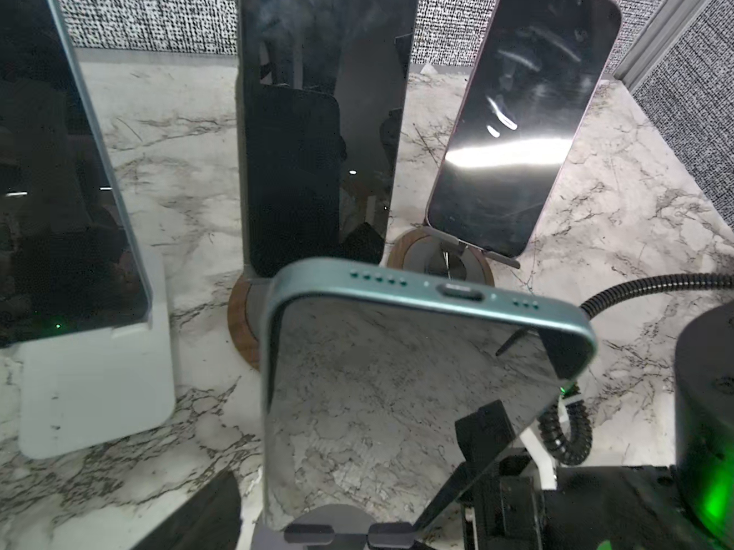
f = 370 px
<question>From the viewpoint of someone looking out from the camera, is the white stand at pixel [96, 378] on their left or right?</question>
<answer>Left.</answer>
<question>Which of the image's two halves, left or right, should you print if you want the part of the white stand at pixel [96, 378] out of the print?</question>
<answer>Right.</answer>
<question>Should someone push the dark phone at pixel [0, 216] rightward, as the camera sees it, to bring it within the gripper's reach?</question>
<answer>Yes.</answer>
<question>If you stood behind the camera looking the way it points, which hand would be on the side of the dark phone at pixel [0, 216]: left or right?</question>
<answer>Left.</answer>
